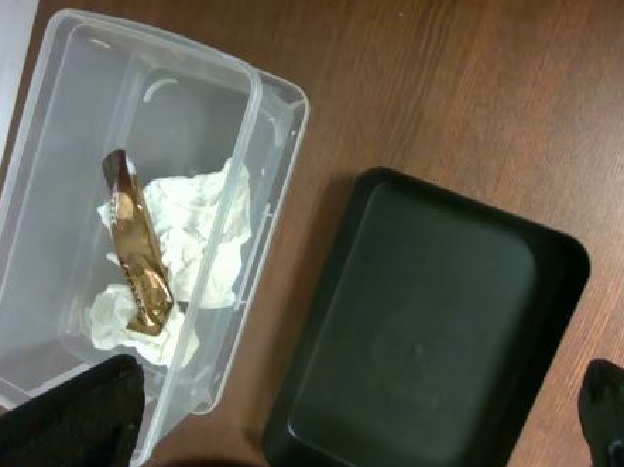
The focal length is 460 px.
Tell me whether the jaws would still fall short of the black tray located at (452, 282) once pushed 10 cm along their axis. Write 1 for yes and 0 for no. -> 1
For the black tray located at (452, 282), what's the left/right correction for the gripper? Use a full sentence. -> The off-center distance of the black tray located at (452, 282) from the gripper centerline is 3.0 in right.
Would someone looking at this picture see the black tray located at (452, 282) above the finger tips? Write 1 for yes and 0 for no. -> 1.
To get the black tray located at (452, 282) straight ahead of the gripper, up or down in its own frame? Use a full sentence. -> For pointing at the black tray located at (452, 282), the required vertical shift in the gripper's own frame is down.
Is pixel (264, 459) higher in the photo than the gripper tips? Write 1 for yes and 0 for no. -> 0.
